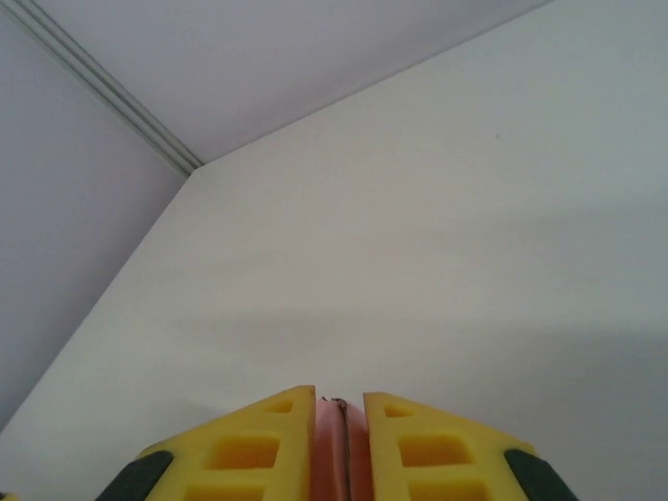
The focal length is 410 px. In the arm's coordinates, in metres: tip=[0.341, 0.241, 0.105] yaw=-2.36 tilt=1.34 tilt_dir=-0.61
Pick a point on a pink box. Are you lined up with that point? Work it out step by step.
Pink box: pixel (339, 459)
Where the gripper would land, going straight down: (339, 405)
Offset right in the image ≈ 0.004 m
Offset up in the image ≈ -0.015 m
Image right, in the arm's axes = (cos(yaw), sin(yaw)) = (cos(-2.36), sin(-2.36)) = (-0.710, -0.704)
Image up, in the arm's axes = (-sin(yaw), cos(yaw)) = (0.704, -0.710)
Move = offset right * image right + offset up * image up = 0.004 * (-0.710, -0.704) + (-0.015) * (0.704, -0.710) = (-0.013, 0.008) m
New position = tip + move = (0.341, 0.241) + (-0.013, 0.008) = (0.328, 0.249) m
Distance to move = sqrt((-0.013)^2 + 0.008^2) = 0.015 m
Lined up (within 0.02 m)? 0.015 < 0.02, so yes
